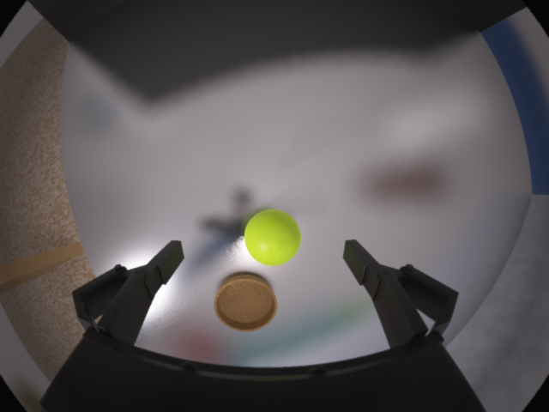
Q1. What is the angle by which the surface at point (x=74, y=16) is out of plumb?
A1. 0°

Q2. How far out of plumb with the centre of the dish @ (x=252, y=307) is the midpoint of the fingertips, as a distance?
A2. 93mm

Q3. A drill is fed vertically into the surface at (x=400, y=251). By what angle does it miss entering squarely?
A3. 0°

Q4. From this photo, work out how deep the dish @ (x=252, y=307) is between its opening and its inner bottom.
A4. 14mm

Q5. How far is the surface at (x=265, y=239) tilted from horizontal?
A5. 23°

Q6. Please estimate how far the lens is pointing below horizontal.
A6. 81°

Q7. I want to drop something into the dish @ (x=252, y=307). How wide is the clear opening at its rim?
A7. 69mm

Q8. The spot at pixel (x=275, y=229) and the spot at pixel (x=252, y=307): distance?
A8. 122mm

